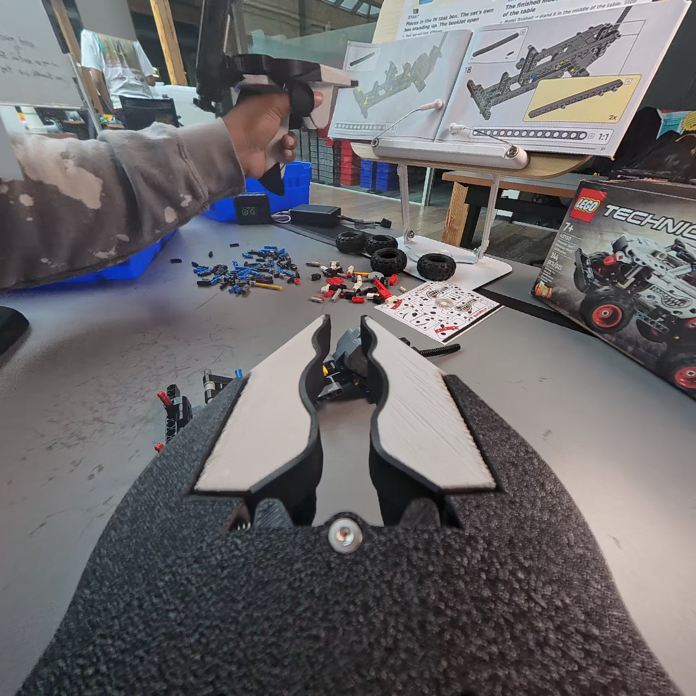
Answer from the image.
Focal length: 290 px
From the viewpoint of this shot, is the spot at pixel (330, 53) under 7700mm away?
yes

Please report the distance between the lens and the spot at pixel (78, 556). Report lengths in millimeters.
about 155mm

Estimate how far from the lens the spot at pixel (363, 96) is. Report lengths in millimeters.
about 443mm

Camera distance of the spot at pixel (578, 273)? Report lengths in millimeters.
about 334mm

